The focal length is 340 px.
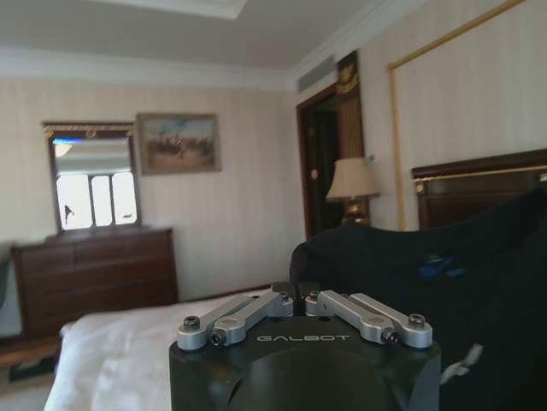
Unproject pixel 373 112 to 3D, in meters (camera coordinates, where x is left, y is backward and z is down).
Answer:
(-0.809, -2.731, -0.793)

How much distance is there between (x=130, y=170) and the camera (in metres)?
3.175

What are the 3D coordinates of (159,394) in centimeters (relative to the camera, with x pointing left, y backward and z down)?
(27.4, -79.8, 43.8)

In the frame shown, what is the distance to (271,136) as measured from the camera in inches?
149.72

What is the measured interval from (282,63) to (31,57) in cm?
231.3

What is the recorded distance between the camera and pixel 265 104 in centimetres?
377.2

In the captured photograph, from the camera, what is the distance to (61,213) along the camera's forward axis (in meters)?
2.939

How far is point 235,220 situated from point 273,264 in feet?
2.199

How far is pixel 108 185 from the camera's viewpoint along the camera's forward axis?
3.105m

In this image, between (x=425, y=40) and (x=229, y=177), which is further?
(x=229, y=177)

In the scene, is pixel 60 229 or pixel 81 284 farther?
pixel 60 229

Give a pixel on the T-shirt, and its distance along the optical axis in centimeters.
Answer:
(444,282), 28.1 centimeters

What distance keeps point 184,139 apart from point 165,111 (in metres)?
0.318

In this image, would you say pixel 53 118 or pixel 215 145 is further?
pixel 215 145

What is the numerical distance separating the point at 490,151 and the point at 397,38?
3.687ft

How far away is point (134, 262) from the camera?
9.104ft

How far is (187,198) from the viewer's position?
135.16 inches

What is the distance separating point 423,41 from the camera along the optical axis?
7.339 ft
